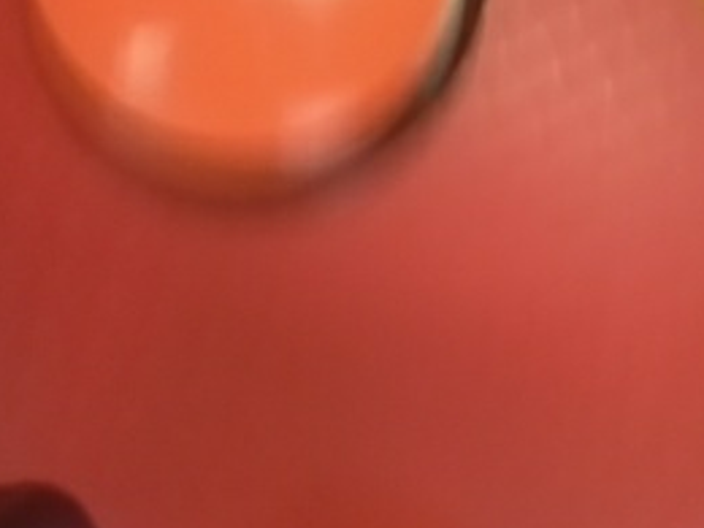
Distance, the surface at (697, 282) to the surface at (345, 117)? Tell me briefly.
My estimate is 88 mm.
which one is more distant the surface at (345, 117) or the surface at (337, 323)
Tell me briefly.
It's the surface at (337, 323).
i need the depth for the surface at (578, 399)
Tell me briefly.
Roughly 195 mm from the viewpoint.
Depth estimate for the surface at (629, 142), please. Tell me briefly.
Somewhere near 189 mm.
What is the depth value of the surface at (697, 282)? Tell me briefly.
Depth: 191 mm.
